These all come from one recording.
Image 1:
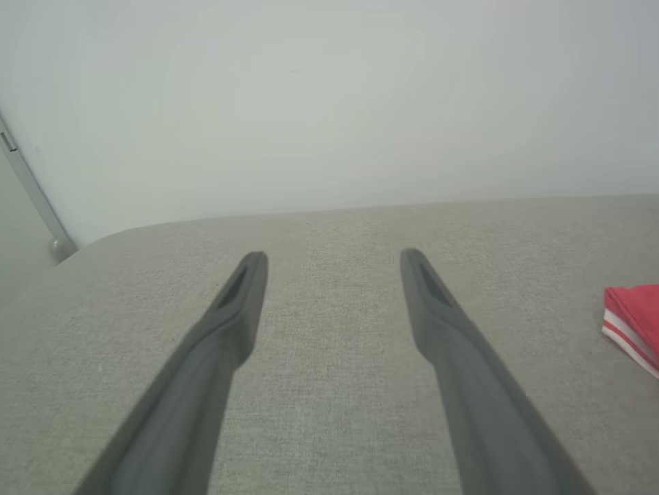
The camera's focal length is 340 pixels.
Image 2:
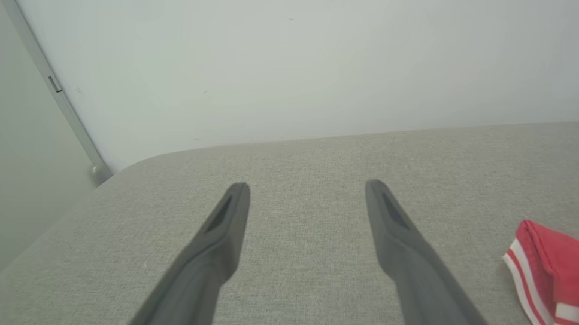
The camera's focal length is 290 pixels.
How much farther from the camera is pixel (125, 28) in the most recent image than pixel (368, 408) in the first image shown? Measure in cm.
41.9 centimeters
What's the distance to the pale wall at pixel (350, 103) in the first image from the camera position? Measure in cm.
54.3 centimeters
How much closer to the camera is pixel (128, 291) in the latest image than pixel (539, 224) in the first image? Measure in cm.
9.6 centimeters
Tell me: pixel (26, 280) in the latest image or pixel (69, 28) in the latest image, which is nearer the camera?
Pixel (26, 280) in the latest image
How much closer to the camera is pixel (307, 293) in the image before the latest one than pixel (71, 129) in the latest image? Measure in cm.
44.8 centimeters
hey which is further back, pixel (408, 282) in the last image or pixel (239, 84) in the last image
Pixel (239, 84) in the last image
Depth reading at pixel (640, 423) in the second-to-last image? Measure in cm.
16.9 centimeters
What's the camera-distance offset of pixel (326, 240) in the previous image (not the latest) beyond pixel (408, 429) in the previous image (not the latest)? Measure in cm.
18.6 centimeters
